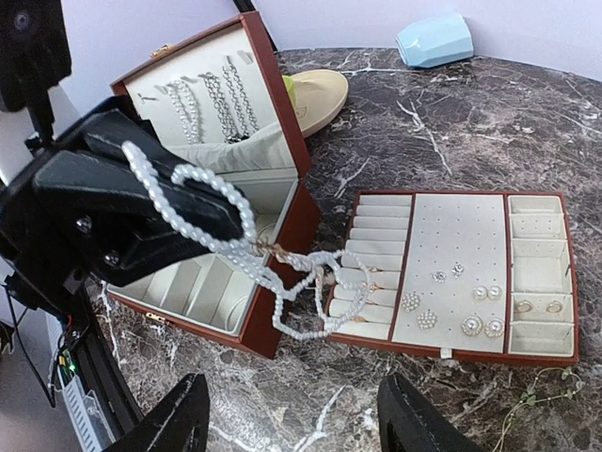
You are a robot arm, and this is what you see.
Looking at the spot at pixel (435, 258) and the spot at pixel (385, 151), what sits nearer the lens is the spot at pixel (435, 258).
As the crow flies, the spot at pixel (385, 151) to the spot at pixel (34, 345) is 72.5 cm.
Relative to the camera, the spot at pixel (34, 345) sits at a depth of 47.7 cm.
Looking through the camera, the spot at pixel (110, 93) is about 58.5 cm away.
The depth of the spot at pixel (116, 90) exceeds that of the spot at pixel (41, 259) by 23.3 cm.
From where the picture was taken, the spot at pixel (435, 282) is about 24.1 cm away.
